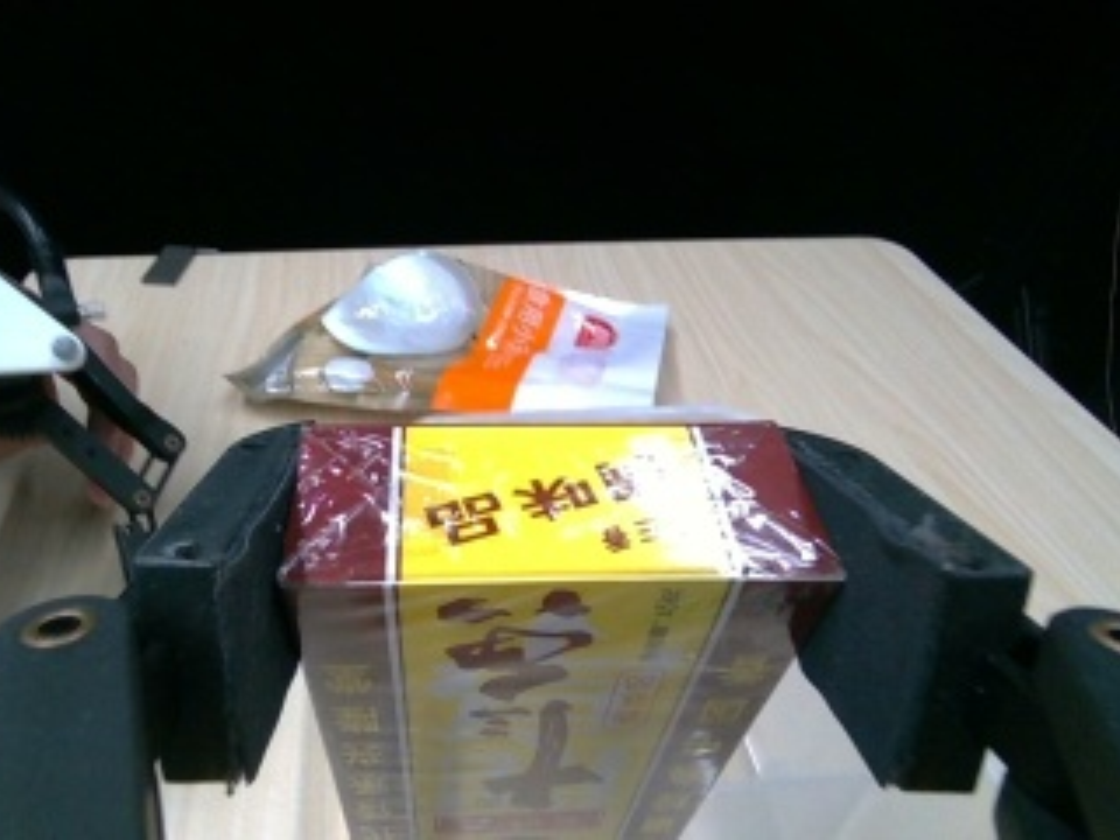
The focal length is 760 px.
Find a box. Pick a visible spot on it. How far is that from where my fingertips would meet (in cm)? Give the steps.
Where the fingertips would meet: pixel (525, 464), depth ≈ 11.2 cm
Box: pixel (561, 582), depth ≈ 7.7 cm
Forward = object depth - fingertip depth = 7.7 - 11.2 = -3.5 cm
Right of the fingertips ≈ 0.1 cm
Down from the fingertips ≈ 1.0 cm
Total distance = √(forward² + right² + down²) = √((-3.5)² + 0.1² + 1.0²) = 3.6 cm
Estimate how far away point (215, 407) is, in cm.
39.1
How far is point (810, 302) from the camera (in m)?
0.491
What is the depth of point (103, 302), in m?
0.458
